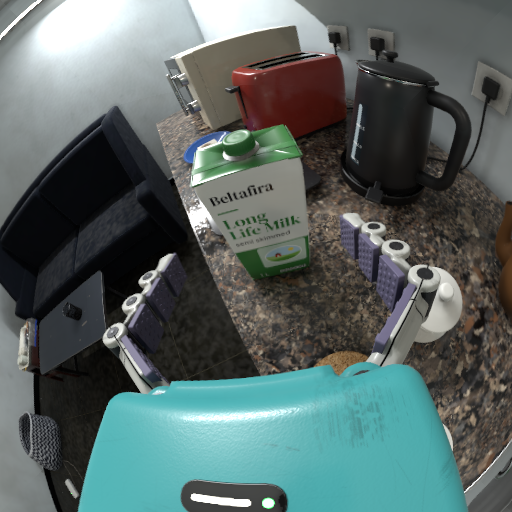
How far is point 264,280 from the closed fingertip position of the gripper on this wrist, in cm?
17.5

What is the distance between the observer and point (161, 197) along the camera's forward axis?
1.302m

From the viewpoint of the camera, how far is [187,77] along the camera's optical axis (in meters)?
0.437

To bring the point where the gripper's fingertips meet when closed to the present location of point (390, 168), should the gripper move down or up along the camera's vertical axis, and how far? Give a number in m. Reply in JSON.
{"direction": "up", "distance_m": 0.130}

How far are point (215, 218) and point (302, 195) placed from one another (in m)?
0.082

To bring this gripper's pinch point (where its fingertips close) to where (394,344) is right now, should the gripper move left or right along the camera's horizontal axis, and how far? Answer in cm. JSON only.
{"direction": "right", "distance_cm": 4.2}

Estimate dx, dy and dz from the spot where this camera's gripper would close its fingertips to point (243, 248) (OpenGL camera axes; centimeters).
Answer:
(-1.6, 0.3, -9.6)

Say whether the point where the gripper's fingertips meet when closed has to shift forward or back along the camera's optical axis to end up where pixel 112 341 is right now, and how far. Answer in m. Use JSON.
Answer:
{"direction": "back", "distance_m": 0.068}

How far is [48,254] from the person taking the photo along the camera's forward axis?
1458 mm

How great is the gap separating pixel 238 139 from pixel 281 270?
0.195m

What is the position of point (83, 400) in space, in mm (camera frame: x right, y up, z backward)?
(-1463, -1226, -1143)

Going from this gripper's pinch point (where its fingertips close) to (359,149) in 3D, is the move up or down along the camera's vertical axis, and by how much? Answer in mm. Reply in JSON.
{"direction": "up", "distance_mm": 166}

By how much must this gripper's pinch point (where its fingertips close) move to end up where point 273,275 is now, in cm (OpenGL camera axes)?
(2.4, -3.4, -16.9)

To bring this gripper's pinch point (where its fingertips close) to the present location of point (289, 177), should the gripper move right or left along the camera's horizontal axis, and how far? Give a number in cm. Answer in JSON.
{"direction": "right", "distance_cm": 2.5}

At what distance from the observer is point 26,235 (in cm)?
118.6

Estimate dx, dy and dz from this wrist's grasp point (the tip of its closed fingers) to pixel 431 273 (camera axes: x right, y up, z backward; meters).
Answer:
(0.069, -0.013, 0.082)

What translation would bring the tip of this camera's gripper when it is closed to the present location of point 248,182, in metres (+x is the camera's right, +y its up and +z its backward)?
(-0.008, 0.052, -0.017)

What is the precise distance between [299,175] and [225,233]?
0.095m

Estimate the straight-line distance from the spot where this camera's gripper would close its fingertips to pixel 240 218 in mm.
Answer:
61

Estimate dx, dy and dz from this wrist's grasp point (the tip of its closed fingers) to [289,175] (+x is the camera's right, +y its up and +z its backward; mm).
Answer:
(25, 59, -15)
